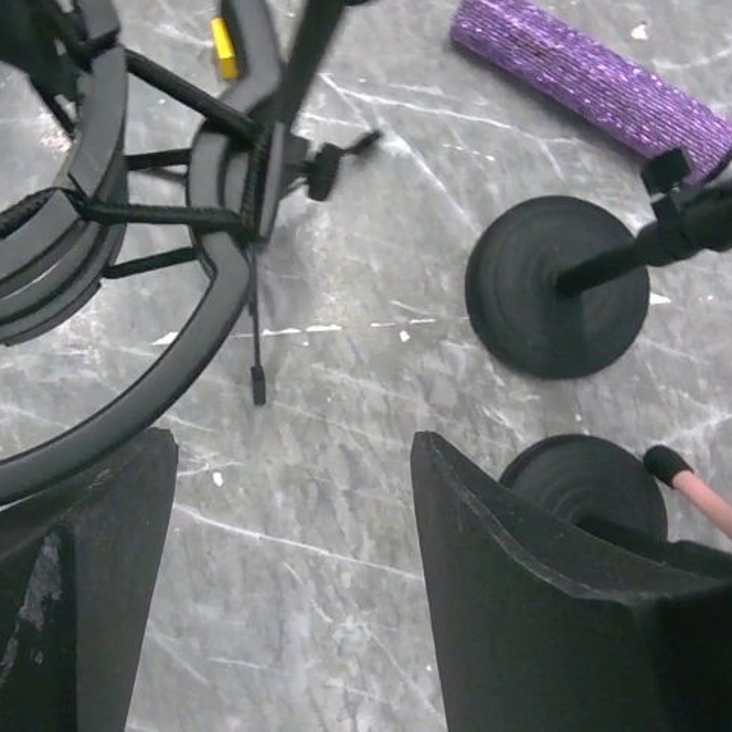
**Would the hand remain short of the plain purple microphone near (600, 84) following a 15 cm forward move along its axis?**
yep

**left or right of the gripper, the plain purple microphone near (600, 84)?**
right

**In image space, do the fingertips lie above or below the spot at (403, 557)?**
above

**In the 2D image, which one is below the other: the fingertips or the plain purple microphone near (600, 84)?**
the fingertips

